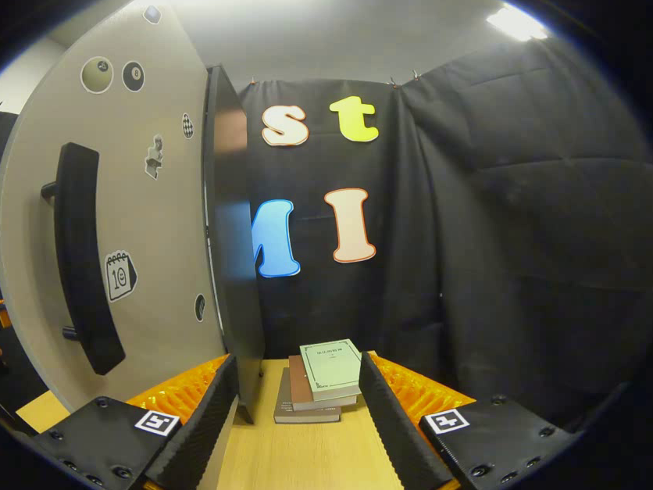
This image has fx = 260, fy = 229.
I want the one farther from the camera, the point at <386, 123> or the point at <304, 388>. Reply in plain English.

The point at <386, 123> is farther.

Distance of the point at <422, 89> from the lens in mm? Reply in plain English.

Roughly 200 millimeters from the viewpoint.

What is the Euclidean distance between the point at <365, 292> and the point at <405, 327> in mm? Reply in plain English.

Around 58 millimeters.

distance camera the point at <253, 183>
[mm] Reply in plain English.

Depth: 210 millimeters.

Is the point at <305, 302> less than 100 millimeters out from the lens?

no

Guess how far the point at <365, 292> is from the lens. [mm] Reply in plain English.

224 millimeters or so.

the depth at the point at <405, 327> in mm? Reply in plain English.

223 millimeters from the camera.

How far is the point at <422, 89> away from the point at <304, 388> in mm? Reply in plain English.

Approximately 316 millimeters.

